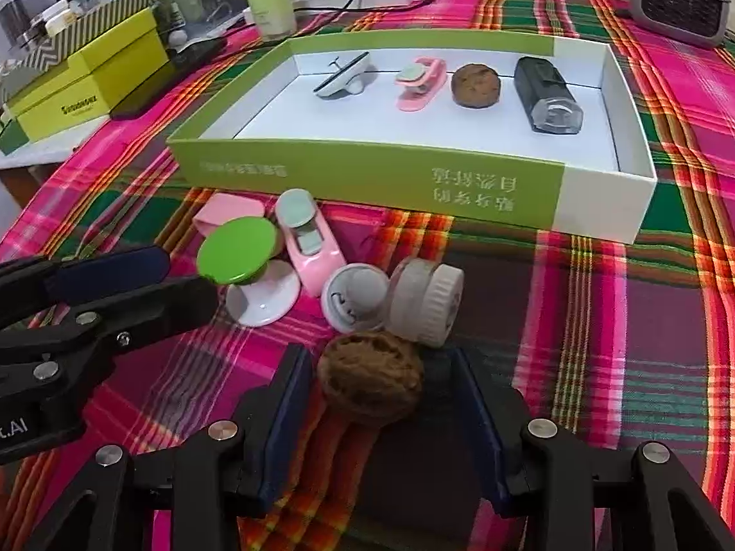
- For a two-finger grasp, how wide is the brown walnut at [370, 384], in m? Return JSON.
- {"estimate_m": 0.032}
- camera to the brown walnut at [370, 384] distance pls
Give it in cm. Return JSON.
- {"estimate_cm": 10.4}
